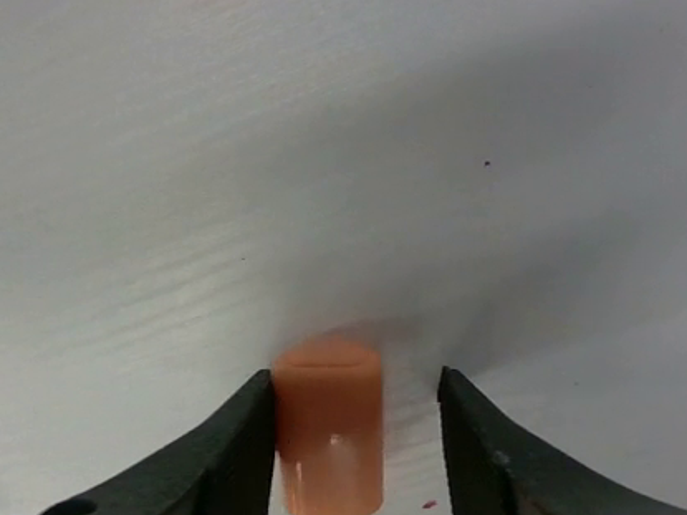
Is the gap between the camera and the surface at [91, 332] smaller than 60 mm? No.
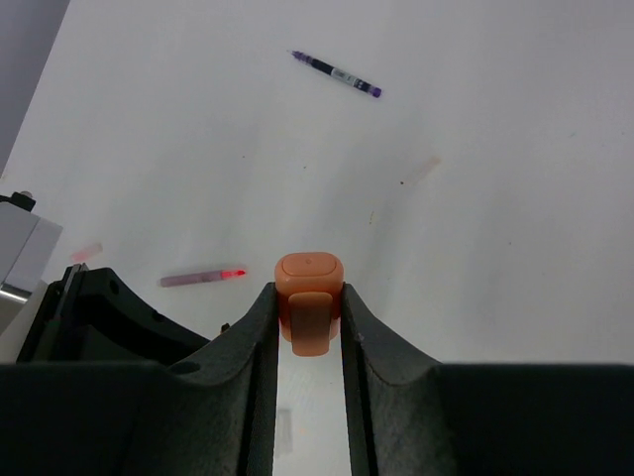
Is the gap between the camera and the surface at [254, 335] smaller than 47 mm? No.
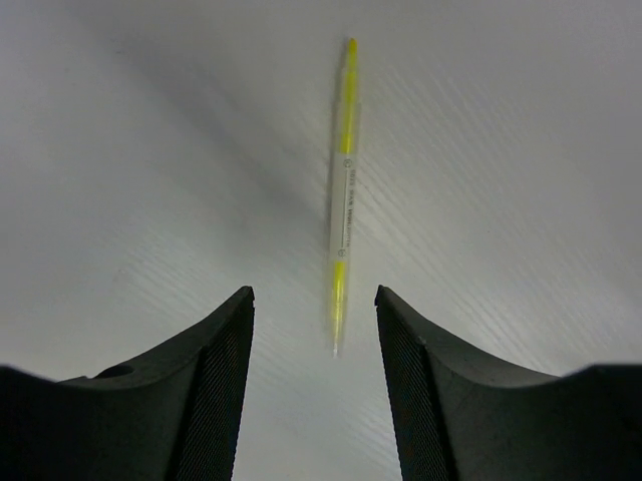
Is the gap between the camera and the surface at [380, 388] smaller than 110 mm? No.
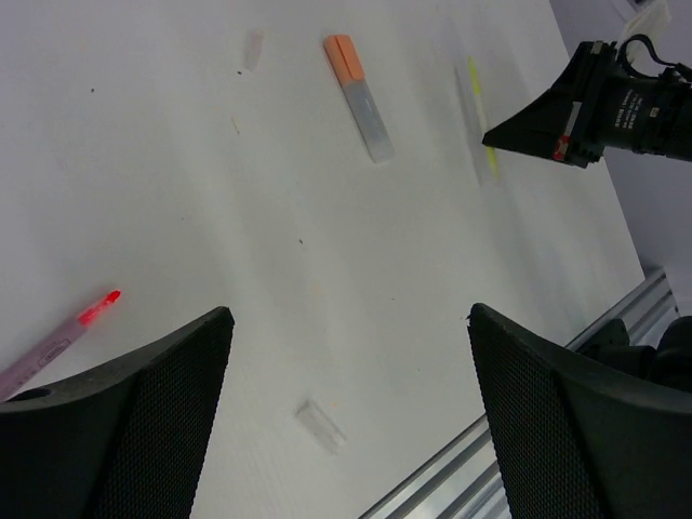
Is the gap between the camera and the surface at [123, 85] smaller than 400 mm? Yes.
